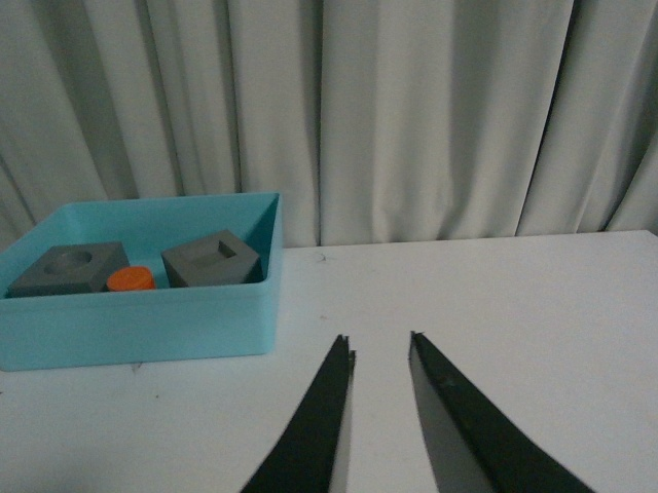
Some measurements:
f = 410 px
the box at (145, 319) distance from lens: 41.8 centimeters
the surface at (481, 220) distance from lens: 65.3 centimeters
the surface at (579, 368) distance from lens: 43.4 centimeters
